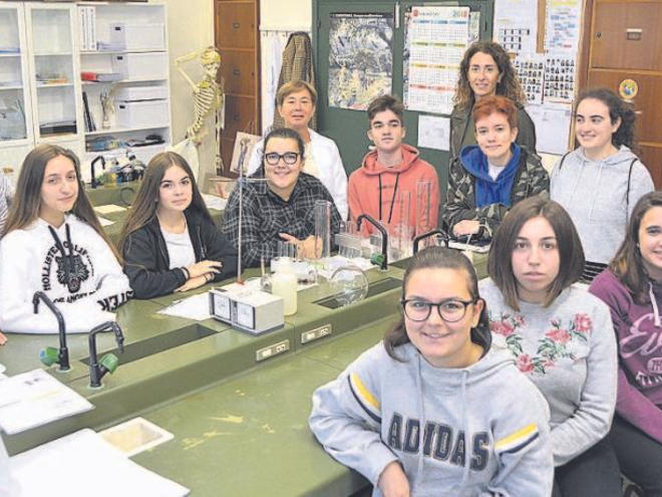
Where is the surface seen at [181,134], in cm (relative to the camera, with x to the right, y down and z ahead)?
(-137, -104, 736)

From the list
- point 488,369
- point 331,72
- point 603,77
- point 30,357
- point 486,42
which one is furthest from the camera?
point 331,72

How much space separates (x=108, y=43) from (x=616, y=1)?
12.9ft

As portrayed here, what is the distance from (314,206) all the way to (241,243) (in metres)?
0.35

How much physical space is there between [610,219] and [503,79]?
1003 millimetres

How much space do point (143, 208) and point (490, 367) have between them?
1.61 m

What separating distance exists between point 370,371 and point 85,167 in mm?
3354

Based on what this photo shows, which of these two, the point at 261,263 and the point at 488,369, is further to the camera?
the point at 261,263

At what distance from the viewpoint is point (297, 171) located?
3.22 metres

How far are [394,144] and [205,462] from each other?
1942mm

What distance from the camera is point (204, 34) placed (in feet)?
24.1

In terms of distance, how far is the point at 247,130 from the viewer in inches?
282

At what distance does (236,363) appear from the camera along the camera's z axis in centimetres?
232

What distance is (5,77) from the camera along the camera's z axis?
20.1ft

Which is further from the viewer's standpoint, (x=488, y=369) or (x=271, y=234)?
(x=271, y=234)

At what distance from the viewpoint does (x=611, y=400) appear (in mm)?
2043

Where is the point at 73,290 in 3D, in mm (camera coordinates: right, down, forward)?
(-853, 140, 2685)

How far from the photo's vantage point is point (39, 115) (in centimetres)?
637

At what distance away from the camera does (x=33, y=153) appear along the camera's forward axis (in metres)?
2.64

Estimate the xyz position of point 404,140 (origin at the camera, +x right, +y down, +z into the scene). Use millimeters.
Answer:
(546, -802, 5921)

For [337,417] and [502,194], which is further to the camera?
[502,194]

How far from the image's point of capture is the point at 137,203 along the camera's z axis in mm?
2954

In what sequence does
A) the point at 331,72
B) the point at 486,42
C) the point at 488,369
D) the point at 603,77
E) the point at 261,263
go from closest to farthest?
1. the point at 488,369
2. the point at 261,263
3. the point at 486,42
4. the point at 603,77
5. the point at 331,72
